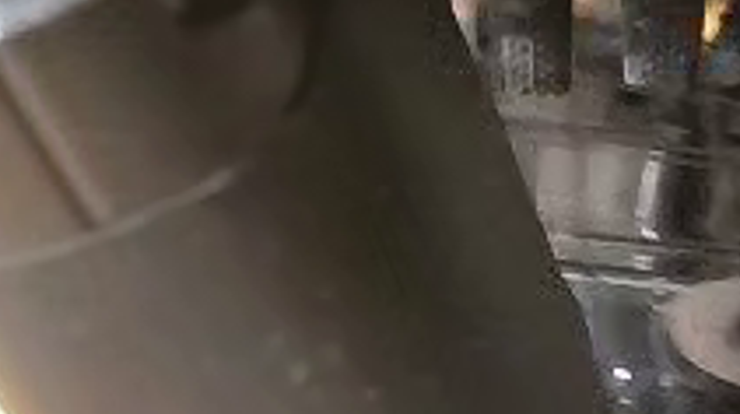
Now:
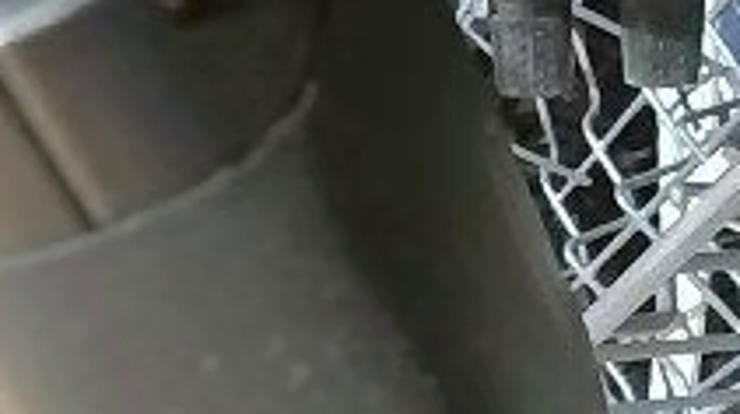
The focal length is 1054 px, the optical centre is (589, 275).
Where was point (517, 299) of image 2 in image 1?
on the gripper
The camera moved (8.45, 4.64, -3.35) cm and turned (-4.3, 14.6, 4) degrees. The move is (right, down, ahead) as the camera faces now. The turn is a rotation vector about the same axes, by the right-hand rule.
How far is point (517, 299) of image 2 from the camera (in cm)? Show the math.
Same point in image 1: it moves with the camera, so can't triangulate
Depth ≈ 6.0 cm
